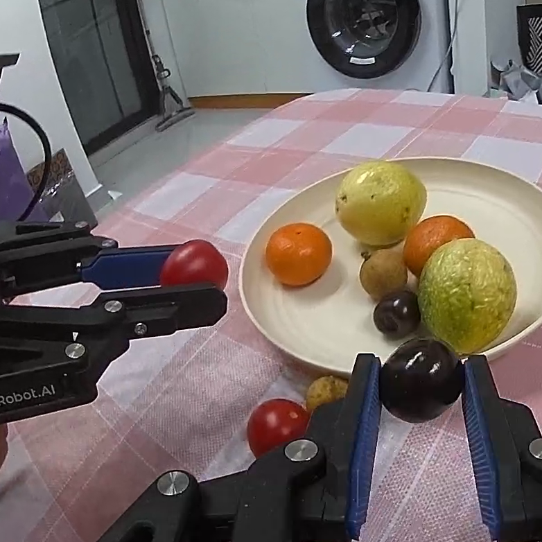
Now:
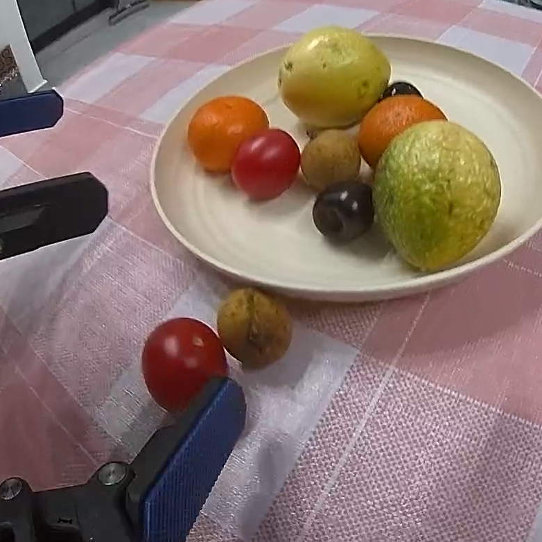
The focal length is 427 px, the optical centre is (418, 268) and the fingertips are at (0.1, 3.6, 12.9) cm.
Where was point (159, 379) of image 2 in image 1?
[262, 444]
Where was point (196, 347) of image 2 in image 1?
[291, 419]
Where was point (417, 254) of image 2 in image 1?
[452, 342]
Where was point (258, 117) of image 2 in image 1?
[323, 241]
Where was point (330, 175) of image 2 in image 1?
[383, 287]
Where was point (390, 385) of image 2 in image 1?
[441, 444]
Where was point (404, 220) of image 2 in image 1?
[440, 317]
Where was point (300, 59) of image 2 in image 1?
[352, 191]
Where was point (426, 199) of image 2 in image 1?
[454, 300]
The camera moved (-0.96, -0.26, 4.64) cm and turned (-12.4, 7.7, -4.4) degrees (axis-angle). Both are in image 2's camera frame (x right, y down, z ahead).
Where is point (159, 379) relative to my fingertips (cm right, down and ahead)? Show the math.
In image 1: (262, 444)
Lens distortion: too large to triangulate
Depth by eye ≈ 11.0 cm
Right of the camera ≈ -8.0 cm
Down from the camera ≈ 3.4 cm
Offset = (right, down, depth) - fingertips = (-8.0, 3.4, 11.0) - (0.1, 3.6, 12.9) = (-8.1, -0.2, -1.9) cm
Would the fingertips close on that exact spot? no
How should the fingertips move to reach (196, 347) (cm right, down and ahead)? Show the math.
In image 1: (291, 419)
Lens distortion: too large to triangulate
Depth by eye ≈ 11.5 cm
Right of the camera ≈ -6.7 cm
Down from the camera ≈ 2.4 cm
Offset = (right, down, depth) - fingertips = (-6.7, 2.4, 11.5) - (0.1, 3.6, 12.9) = (-6.8, -1.2, -1.4) cm
Would the fingertips close on that exact spot? no
